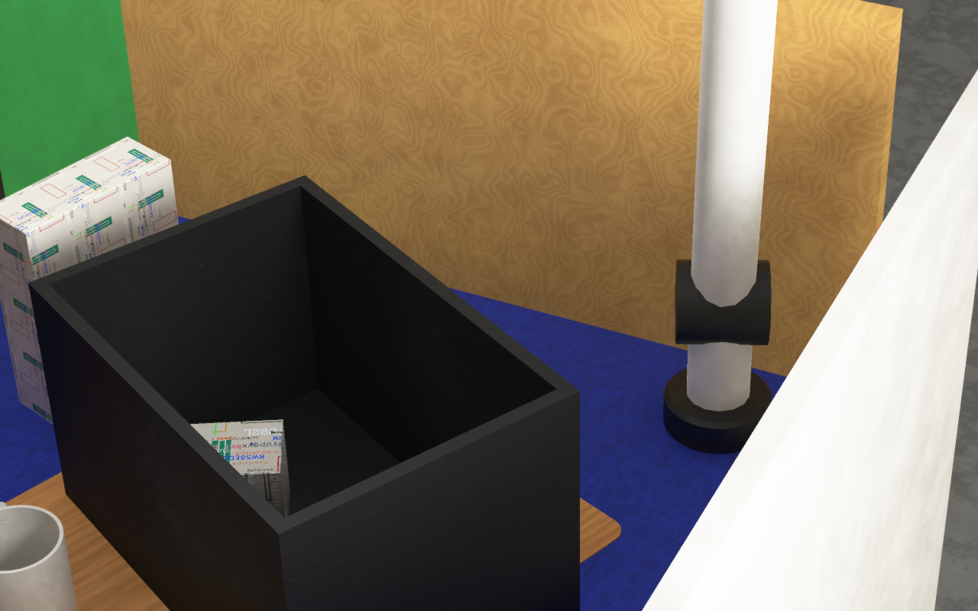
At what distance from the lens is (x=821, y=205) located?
2003 mm

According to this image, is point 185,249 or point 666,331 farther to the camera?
point 666,331

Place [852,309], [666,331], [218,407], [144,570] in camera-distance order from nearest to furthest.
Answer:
1. [852,309]
2. [144,570]
3. [218,407]
4. [666,331]

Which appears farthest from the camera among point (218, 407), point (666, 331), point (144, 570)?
point (666, 331)

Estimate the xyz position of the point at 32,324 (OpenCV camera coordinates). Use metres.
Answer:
(-0.394, 0.017, 1.903)

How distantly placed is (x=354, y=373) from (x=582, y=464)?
0.699ft

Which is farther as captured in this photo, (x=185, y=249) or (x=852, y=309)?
(x=185, y=249)

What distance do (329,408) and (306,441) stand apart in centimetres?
5.0

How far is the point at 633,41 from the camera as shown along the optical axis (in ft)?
6.56

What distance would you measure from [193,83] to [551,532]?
0.80 metres

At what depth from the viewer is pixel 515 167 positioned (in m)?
2.14

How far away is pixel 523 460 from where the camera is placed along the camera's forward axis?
5.319 ft

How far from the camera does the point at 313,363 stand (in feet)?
6.46

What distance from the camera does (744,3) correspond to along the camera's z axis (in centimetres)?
160.3

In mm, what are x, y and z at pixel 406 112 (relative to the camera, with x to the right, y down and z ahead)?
(-81, -189, 2164)

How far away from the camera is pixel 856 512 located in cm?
164.3

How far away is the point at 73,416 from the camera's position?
1784mm

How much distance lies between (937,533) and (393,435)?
508mm

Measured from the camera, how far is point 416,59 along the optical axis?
6.963 feet

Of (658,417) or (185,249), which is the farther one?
(658,417)

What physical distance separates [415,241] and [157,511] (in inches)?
24.60

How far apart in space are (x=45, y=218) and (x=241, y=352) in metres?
0.20

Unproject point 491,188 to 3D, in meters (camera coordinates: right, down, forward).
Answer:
(0.003, -0.115, 2.167)
